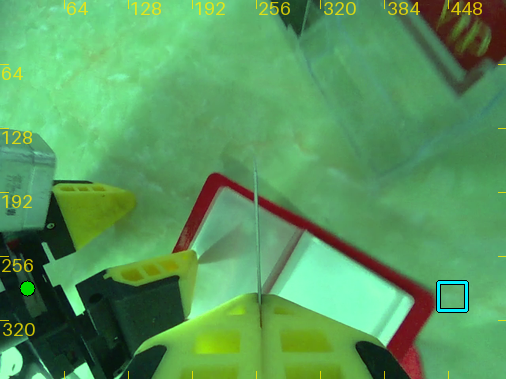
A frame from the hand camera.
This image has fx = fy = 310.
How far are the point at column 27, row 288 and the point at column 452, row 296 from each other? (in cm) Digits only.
22.5
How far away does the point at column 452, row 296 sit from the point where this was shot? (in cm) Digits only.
16.7
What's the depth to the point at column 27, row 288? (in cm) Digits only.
15.6
